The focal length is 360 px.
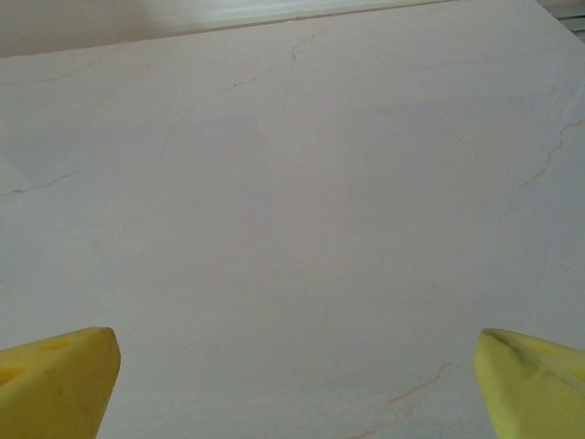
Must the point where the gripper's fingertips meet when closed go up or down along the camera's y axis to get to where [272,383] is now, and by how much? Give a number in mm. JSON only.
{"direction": "down", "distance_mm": 38}

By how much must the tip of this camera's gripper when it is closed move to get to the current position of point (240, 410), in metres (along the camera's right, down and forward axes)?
(-0.022, 0.047, 0.057)

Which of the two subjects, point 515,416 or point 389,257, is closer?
point 515,416

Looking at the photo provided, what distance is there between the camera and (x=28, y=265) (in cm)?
21.3

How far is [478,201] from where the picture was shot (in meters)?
0.207

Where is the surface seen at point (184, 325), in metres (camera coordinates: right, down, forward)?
(-0.053, 0.053, 0.178)

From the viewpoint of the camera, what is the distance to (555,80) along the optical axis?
27.1 cm

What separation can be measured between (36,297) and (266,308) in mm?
131

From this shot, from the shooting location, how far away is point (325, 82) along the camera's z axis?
303mm

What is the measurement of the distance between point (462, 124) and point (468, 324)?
0.149 meters

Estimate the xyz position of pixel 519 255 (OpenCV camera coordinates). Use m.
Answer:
(0.117, 0.018, 0.182)

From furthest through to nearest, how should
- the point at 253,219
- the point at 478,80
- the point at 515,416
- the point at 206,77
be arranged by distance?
the point at 206,77, the point at 478,80, the point at 253,219, the point at 515,416

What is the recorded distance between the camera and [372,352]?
0.160 meters

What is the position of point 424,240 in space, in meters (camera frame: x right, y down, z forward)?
(0.073, 0.012, 0.194)

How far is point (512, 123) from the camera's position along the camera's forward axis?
0.246 metres

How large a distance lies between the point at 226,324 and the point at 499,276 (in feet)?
0.450

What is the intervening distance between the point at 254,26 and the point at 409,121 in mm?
230

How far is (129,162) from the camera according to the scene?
264mm

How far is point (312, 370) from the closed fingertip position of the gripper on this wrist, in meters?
0.072

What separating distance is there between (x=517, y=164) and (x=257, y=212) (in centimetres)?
16.5

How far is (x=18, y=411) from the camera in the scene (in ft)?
0.208

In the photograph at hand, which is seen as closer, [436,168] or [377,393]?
[377,393]

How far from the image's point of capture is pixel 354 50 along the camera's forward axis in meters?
0.333

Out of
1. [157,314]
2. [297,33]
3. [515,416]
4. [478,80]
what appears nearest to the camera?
[515,416]

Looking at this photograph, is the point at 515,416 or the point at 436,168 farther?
the point at 436,168

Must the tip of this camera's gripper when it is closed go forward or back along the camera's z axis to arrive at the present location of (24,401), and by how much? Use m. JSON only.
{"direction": "back", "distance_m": 0.029}

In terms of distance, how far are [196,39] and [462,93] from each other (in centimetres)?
27.5
